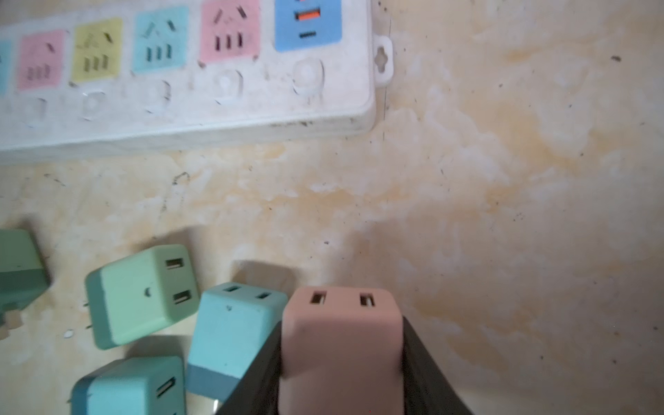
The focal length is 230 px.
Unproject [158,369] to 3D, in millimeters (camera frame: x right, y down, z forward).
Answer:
(-96, 84, 125)

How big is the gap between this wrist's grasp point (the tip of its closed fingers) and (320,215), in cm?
5.9

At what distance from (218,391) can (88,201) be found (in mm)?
155

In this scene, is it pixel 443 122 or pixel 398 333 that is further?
pixel 443 122

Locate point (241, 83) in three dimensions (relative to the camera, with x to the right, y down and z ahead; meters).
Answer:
(-0.047, -0.055, 0.115)

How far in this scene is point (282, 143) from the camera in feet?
0.467

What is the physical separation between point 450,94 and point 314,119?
0.077 meters

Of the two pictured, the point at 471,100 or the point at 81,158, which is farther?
the point at 81,158

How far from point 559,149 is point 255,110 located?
0.154 m

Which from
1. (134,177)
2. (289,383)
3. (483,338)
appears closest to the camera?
(289,383)

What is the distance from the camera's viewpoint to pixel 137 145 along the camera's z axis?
5.41 inches

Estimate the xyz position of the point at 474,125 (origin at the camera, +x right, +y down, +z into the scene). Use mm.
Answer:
(74, -39, 125)

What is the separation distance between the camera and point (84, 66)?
0.134 meters

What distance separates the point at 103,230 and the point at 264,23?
0.542 feet

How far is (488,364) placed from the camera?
0.374 feet

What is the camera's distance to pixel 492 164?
0.400ft

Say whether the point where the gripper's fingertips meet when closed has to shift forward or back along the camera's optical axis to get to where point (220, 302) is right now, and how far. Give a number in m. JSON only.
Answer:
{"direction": "forward", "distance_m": 0.019}

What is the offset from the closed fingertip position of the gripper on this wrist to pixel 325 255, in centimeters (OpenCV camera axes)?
(-0.5, -2.2, 3.8)

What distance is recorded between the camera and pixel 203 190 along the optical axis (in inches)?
5.84

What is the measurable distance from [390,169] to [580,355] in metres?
0.120

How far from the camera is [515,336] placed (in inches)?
4.46

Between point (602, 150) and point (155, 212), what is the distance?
255mm

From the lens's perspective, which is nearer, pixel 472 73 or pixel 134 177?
pixel 472 73

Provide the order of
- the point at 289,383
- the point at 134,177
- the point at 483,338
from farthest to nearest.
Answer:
the point at 134,177 → the point at 483,338 → the point at 289,383

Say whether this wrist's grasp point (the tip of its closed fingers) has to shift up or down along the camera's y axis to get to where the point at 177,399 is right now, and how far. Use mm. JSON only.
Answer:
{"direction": "down", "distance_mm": 55}

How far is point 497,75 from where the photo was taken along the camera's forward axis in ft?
0.411

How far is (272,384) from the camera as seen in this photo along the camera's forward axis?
0.075 metres
